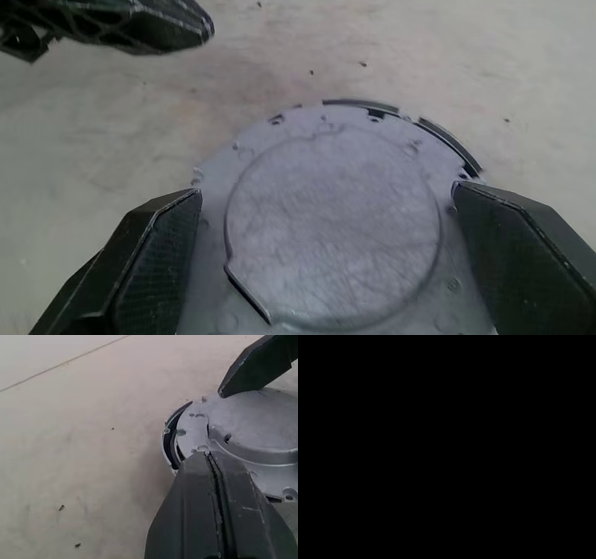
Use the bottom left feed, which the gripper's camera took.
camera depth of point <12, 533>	15.8 centimetres.
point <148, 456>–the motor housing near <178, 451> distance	4.0 centimetres.
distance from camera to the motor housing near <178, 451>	15.6 centimetres.
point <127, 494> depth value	17.1 centimetres.
